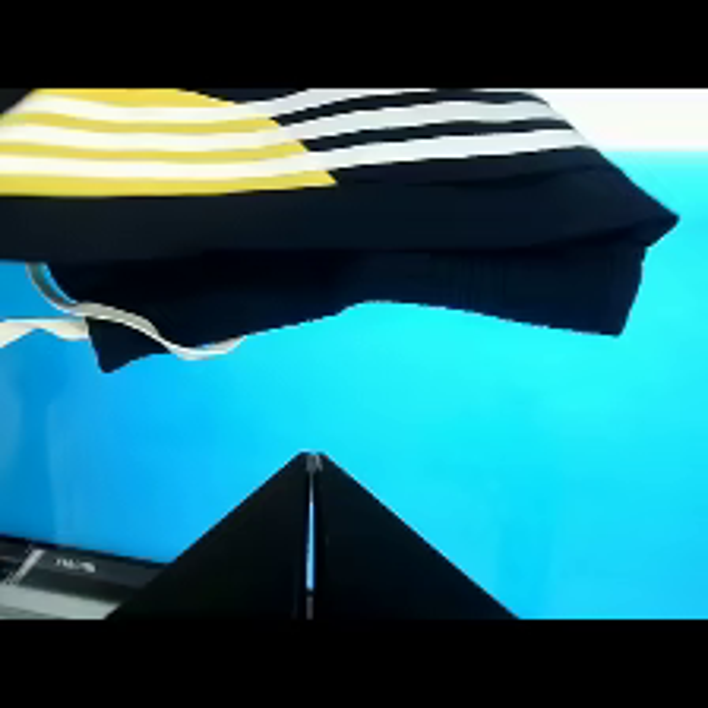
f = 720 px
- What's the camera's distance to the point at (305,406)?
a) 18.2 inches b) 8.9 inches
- a
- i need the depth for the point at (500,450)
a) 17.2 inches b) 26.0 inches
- a
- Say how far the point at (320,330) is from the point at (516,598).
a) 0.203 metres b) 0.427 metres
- a
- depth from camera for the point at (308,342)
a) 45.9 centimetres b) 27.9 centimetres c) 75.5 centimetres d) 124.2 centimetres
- a
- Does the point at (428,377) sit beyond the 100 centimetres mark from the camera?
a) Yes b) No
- b
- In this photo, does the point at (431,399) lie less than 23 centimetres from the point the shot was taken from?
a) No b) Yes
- a
